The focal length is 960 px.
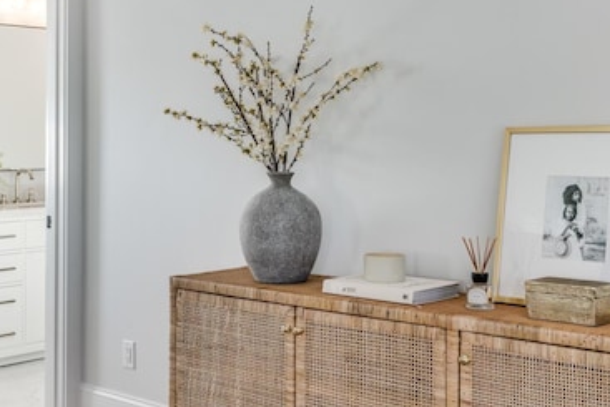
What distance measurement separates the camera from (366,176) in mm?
3089

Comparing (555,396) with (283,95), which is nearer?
(555,396)

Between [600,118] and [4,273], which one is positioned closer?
[600,118]

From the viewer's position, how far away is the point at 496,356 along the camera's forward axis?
7.76ft

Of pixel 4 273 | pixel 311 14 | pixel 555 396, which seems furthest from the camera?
pixel 4 273

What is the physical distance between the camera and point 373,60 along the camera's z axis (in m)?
3.05

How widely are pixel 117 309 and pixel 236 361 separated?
46.4 inches

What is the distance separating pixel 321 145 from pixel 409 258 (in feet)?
1.62

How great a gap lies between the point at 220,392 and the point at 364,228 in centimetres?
69

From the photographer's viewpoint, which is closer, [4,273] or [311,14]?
[311,14]

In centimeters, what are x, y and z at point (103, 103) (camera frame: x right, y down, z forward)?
(-84, -42, 394)

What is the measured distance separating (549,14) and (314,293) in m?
1.01

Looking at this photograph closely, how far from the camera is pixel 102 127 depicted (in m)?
3.95

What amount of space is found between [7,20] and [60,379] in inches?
103

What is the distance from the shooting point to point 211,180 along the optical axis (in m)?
3.55

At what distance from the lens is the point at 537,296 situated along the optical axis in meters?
2.36

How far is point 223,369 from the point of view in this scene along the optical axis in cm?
294

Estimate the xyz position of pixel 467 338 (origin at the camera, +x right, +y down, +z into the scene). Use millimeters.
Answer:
(397, 329, 2411)

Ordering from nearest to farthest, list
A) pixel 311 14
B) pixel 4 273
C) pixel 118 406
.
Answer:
pixel 311 14 → pixel 118 406 → pixel 4 273

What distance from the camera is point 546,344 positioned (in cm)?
228

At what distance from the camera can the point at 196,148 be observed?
11.8 feet

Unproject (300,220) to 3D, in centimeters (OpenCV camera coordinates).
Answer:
(-2, 5, 293)

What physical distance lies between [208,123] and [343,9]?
69 centimetres
